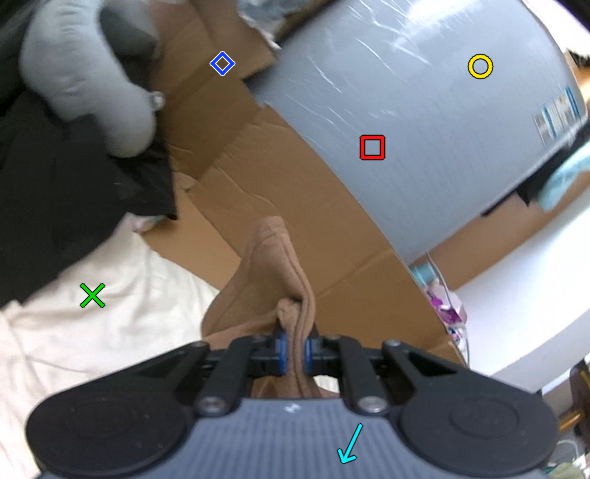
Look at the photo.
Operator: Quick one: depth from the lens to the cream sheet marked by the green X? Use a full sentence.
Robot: The cream sheet marked by the green X is at a depth of 8.5 inches.
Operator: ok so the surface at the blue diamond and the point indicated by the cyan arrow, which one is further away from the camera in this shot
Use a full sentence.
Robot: In terms of distance to the camera, between the surface at the blue diamond and the point indicated by the cyan arrow the larger belongs to the surface at the blue diamond.
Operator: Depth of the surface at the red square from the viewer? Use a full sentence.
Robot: As far as I can tell, the surface at the red square is 14.2 inches from the camera.
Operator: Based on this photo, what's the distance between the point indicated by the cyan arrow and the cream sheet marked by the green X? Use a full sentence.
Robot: A straight line from the point indicated by the cyan arrow to the cream sheet marked by the green X would be 10.8 inches long.
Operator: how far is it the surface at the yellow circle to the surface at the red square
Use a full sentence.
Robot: The segment joining the surface at the yellow circle and the surface at the red square has a length of 9.1 inches.
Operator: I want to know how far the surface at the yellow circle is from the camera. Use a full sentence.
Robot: The z-distance from the camera to the surface at the yellow circle is 10.2 inches.
